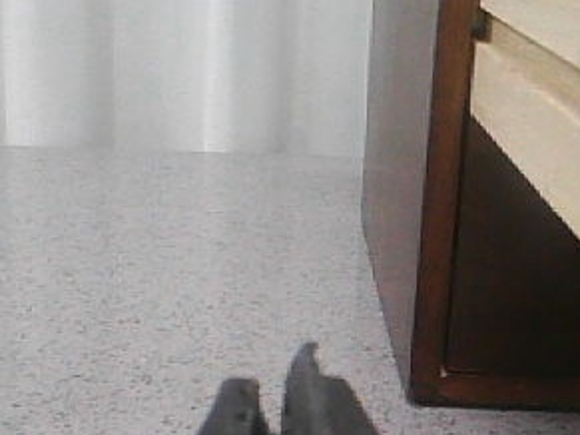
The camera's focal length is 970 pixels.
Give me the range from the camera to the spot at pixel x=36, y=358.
40.7 centimeters
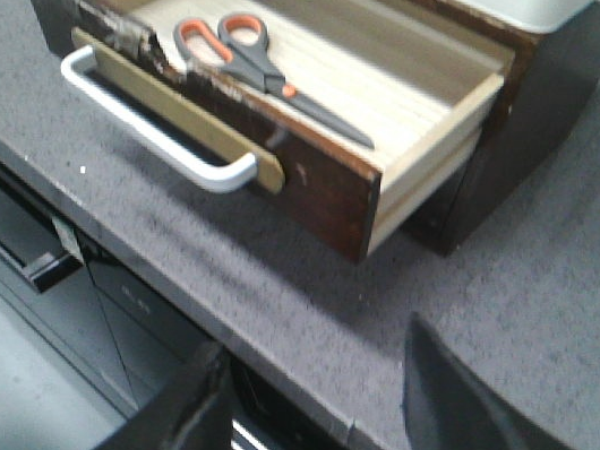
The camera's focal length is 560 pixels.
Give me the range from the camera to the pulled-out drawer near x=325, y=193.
31.3 centimeters
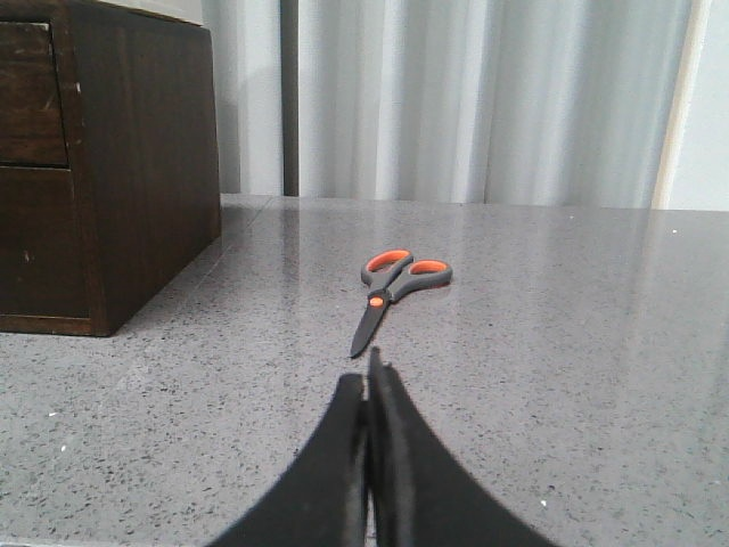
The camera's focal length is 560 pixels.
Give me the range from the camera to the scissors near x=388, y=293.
45.4 centimeters
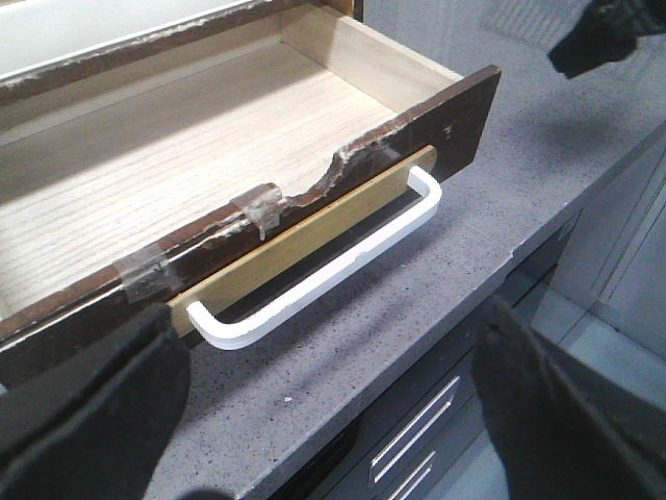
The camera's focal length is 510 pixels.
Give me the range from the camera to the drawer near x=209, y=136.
38.5 centimeters
